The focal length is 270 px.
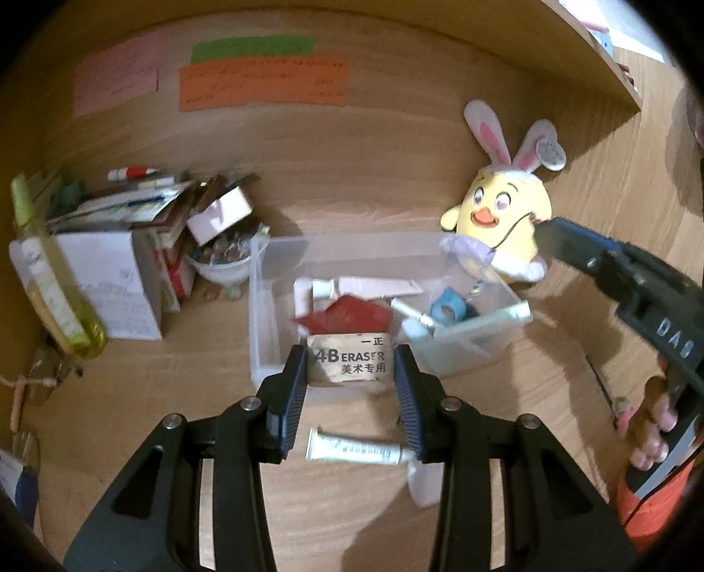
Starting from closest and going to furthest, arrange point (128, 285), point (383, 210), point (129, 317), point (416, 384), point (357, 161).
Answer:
point (416, 384) → point (128, 285) → point (129, 317) → point (357, 161) → point (383, 210)

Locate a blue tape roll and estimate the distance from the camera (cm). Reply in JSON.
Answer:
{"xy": [449, 310], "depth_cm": 28.8}

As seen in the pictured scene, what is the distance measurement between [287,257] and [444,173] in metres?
0.283

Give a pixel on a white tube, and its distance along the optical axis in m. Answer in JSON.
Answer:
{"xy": [357, 451], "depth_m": 0.179}

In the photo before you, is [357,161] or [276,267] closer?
[276,267]

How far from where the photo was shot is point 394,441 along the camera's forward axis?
199 mm

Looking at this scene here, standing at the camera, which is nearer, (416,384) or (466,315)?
(416,384)

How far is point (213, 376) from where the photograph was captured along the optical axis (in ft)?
0.737

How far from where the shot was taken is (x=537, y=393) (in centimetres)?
23.9

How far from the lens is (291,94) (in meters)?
0.264

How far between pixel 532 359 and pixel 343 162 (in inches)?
14.22

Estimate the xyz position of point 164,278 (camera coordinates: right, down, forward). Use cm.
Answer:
(-20.9, -0.7, 24.9)

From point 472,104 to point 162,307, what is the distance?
0.502 meters

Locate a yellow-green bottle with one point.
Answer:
(49,273)

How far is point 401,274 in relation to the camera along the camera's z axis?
0.361 meters

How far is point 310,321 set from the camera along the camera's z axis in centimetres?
22.1

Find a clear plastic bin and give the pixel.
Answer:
[260,308]

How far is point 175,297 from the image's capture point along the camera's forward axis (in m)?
0.268

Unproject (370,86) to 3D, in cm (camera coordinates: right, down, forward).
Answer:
(2.4, -25.5, 27.9)

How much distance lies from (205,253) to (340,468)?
0.850 feet

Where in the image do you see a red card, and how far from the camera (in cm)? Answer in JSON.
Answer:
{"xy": [348, 317], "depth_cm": 24.3}

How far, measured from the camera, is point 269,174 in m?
0.324
